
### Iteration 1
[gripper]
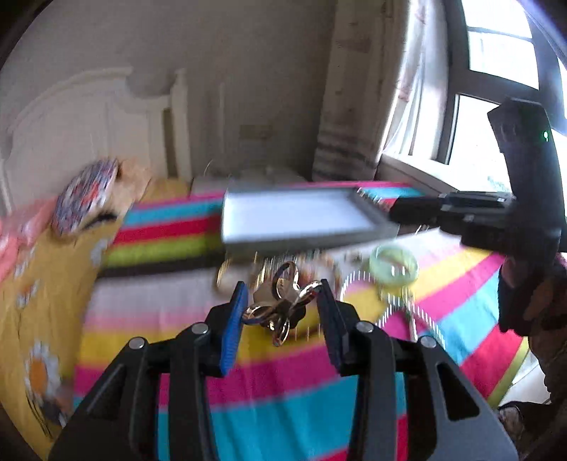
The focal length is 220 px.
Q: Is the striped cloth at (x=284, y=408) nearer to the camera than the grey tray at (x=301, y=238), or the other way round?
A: the striped cloth
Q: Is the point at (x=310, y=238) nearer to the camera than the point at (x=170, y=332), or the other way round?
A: the point at (x=170, y=332)

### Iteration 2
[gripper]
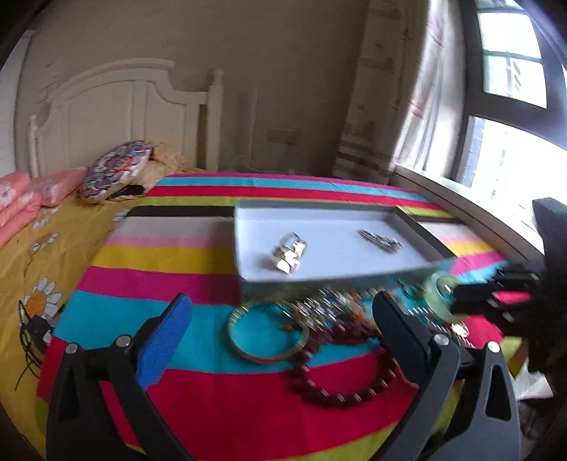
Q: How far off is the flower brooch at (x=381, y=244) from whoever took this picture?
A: 30.0 centimetres
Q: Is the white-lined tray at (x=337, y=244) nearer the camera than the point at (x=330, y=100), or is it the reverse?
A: the white-lined tray at (x=337, y=244)
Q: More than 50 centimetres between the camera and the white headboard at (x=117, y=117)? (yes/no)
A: yes
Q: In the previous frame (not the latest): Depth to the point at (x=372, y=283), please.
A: 26.4 centimetres
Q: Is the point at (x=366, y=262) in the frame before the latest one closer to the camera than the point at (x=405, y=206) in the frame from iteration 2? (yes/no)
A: yes
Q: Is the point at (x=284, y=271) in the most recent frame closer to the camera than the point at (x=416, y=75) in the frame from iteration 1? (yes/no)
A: yes
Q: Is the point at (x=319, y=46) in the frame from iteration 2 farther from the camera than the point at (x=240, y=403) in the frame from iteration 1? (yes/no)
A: yes
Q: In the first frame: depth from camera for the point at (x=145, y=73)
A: 65.0 centimetres
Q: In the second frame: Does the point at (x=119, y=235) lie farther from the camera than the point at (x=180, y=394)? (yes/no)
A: yes
